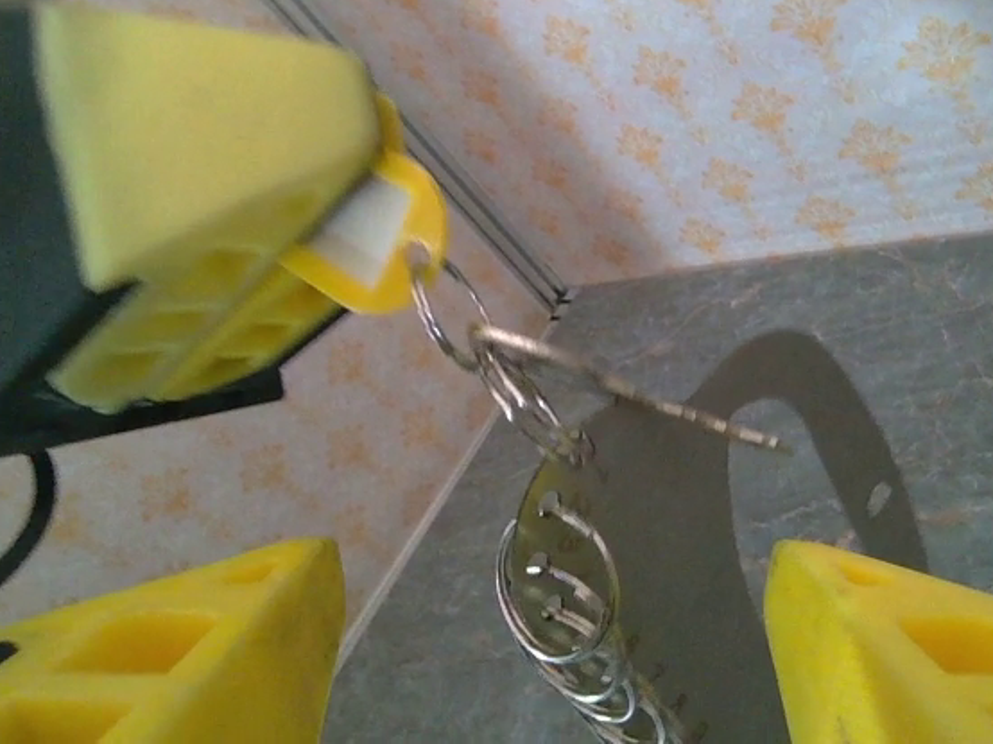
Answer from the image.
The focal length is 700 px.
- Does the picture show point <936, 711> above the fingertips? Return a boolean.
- False
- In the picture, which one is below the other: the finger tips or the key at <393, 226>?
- The finger tips
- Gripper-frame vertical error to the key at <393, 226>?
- 4.1 cm up
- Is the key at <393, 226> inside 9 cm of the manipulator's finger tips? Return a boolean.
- True
